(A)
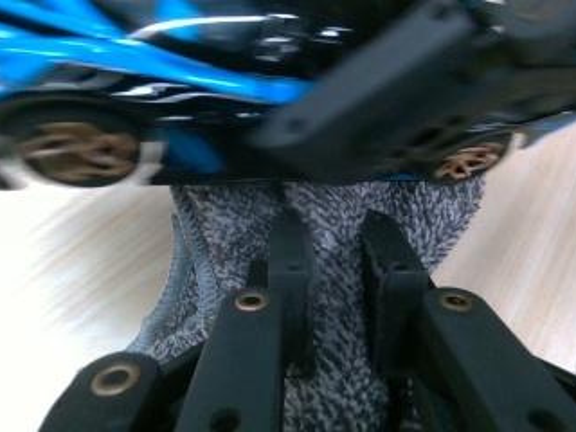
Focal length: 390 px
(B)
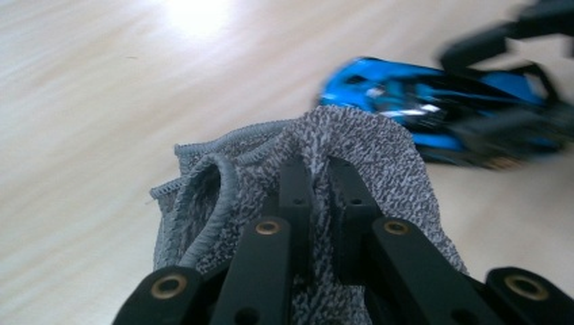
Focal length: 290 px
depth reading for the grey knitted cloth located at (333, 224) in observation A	0.093 metres
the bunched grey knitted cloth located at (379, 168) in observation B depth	0.092 metres
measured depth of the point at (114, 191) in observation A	0.152 metres
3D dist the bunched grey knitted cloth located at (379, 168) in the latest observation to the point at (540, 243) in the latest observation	0.160 metres
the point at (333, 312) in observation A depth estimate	0.084 metres
